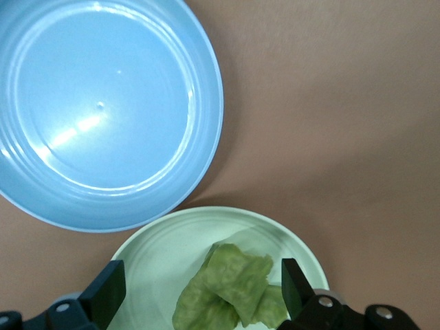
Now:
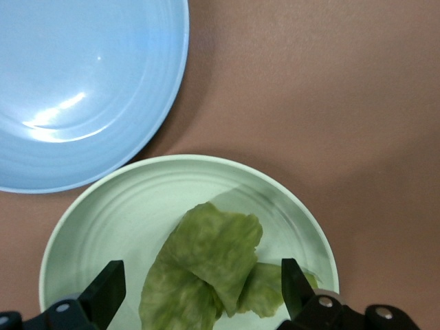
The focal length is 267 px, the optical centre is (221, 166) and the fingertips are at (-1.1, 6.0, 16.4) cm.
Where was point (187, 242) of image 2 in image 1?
[216, 274]
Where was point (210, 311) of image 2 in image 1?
[230, 323]
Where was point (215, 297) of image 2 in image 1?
[233, 312]
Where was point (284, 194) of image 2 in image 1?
[290, 237]
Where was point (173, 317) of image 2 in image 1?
[202, 328]
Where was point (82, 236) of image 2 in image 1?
[129, 262]
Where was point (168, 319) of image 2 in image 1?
[197, 329]
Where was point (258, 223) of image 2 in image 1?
[270, 259]
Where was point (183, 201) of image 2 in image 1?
[210, 236]
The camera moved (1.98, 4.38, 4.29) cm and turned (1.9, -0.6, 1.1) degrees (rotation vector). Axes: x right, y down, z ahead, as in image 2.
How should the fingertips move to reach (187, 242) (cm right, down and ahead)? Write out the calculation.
In image 1: (216, 274)
Lens distortion: small
Without the rotation = (216, 274) rotated by (-1.9, 0.6, -1.1) degrees = (221, 284)
Disparity in y = 284 − 242 = 42 px
Pixels from centre = 284 − 166 = 118 px
Depth = (focal length × move down − pixels from centre × move ahead) ÷ disparity = (267 × 4.38 − 118 × 4.29) ÷ 42 = (1169.46 − 506.22) ÷ 42 = 663.24 ÷ 42 = 15.8 cm
Right of the camera = (x − centre x) × depth ÷ focal length = (187 − 221) × 15.8 ÷ 267 = -2.0 cm
Down from the camera = (y − centre y) × depth ÷ focal length = (242 − 166) × 15.8 ÷ 267 = 4.5 cm
Offset = (right, down, depth) − fingertips = (-2.0, 4.5, 15.8) − (-1.1, 6.0, 16.4) = (-0.9, -1.5, -0.6) cm
Is that point where the fingertips would close? maybe
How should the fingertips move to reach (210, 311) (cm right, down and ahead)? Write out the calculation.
In image 1: (230, 323)
Lens distortion: small
Without the rotation = (230, 323) rotated by (-1.9, 0.6, -1.1) degrees = (236, 335)
Disparity in x = 236 − 210 = 26 px
Pixels from centre = 236 − 221 = 15 px
Depth = (focal length × move right − pixels from centre × move ahead) ÷ disparity = (267 × 1.98 − 15 × 4.29) ÷ 26 = (528.66 − 64.35) ÷ 26 = 464.31 ÷ 26 = 17.9 cm
Right of the camera = (x − centre x) × depth ÷ focal length = (210 − 221) × 17.9 ÷ 267 = -0.7 cm
Down from the camera = (y − centre y) × depth ÷ focal length = (311 − 166) × 17.9 ÷ 267 = 9.7 cm
Offset = (right, down, depth) − fingertips = (-0.7, 9.7, 17.9) − (-1.1, 6.0, 16.4) = (0.4, 3.7, 1.5) cm
Is that point where the fingertips would close? no
